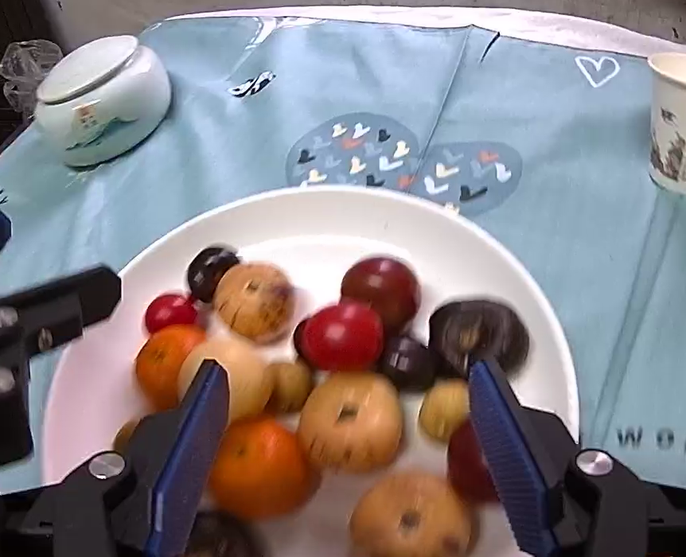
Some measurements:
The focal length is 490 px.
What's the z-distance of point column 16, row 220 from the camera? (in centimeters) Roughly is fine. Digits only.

37

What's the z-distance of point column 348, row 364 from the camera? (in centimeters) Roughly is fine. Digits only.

20

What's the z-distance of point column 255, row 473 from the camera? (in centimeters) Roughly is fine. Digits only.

18

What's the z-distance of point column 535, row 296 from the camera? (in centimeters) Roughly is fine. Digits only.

22

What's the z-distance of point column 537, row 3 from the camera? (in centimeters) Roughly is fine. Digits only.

81

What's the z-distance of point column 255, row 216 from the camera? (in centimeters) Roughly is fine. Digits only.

29

